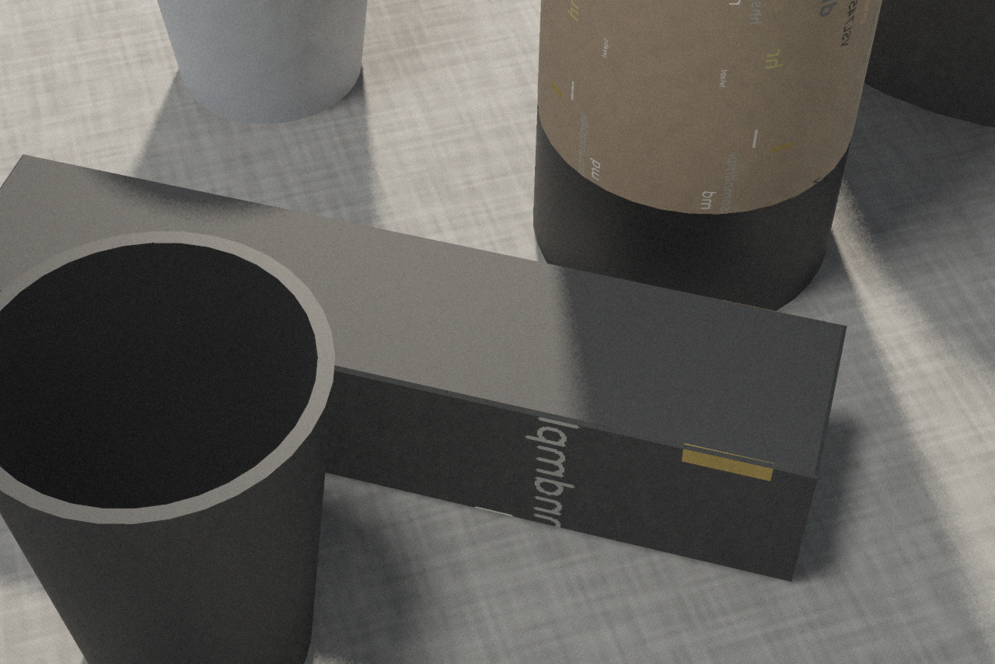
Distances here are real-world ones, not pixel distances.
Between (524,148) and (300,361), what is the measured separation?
16.2cm

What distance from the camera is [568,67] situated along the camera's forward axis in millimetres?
383

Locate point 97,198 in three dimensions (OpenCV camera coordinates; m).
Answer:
(-0.091, -0.030, 0.395)

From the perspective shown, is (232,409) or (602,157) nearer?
(232,409)

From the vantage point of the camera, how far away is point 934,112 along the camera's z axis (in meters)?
0.476

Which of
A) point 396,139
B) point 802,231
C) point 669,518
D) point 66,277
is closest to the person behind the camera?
point 66,277

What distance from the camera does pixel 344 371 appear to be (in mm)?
363

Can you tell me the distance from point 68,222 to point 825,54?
17.1 centimetres

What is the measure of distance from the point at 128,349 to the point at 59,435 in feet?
0.069

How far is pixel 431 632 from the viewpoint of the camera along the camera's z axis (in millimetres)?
366

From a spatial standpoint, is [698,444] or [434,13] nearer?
[698,444]

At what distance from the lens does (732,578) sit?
0.376m

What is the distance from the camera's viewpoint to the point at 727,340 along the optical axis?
36.9cm

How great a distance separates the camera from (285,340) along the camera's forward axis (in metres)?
0.322

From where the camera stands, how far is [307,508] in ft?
1.017

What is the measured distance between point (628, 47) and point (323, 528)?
0.124m

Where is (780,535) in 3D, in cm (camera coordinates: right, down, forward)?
(5.9, 4.3, 36.3)

